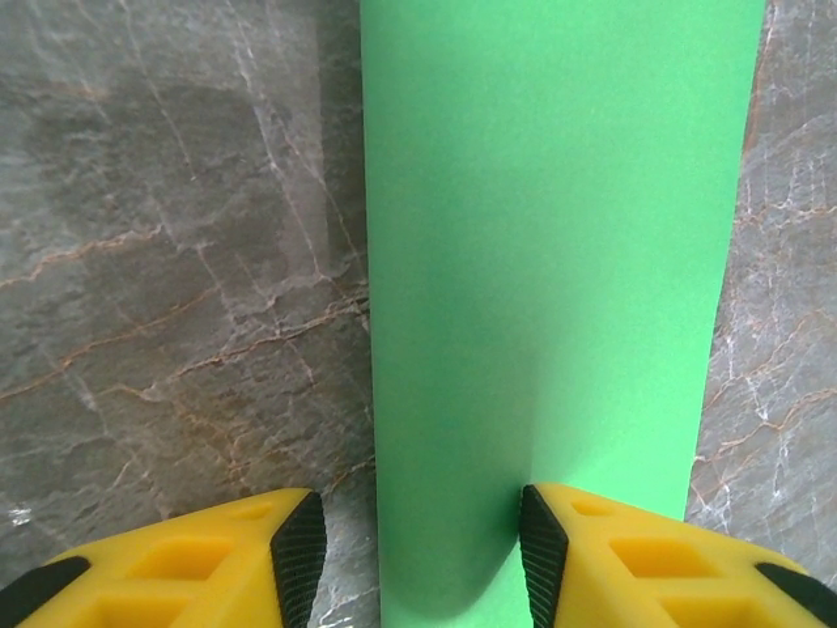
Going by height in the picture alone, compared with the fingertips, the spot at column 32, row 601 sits lower.
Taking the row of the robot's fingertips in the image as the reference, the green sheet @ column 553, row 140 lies above it.
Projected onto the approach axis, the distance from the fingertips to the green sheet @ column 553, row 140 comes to 2.3 centimetres.
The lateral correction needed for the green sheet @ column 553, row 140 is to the right.
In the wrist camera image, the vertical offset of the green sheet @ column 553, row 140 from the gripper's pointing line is 6.1 centimetres up.
